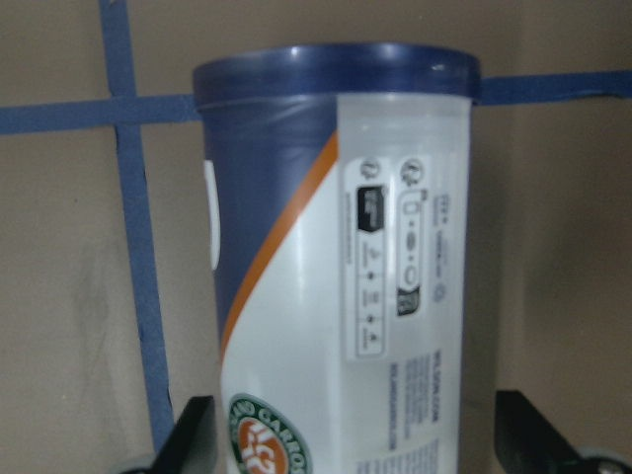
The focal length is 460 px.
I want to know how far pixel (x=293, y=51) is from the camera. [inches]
3.7 in.
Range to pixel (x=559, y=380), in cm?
18.7 cm.
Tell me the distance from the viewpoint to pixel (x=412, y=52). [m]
0.095 m.
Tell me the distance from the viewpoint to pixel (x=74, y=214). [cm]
17.7 cm.
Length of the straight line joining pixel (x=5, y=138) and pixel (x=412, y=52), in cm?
15.7 cm.
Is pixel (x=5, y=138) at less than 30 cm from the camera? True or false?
True.
